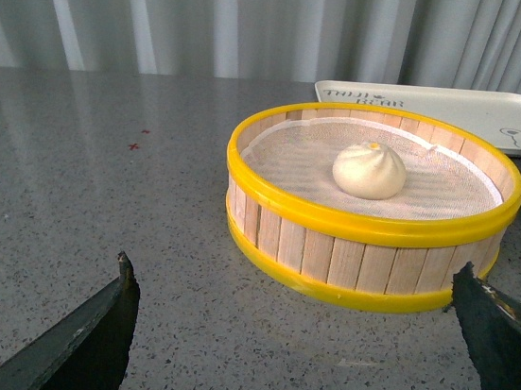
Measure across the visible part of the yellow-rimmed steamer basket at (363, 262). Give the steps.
Actual size ~ 18.0 cm
Edges: (228, 190), (508, 225)
Size in pixels = sqrt((508 - 228)**2 + (225 - 190)**2) = 282 px
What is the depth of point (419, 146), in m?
0.364
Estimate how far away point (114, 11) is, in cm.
67.0
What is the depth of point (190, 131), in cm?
48.1
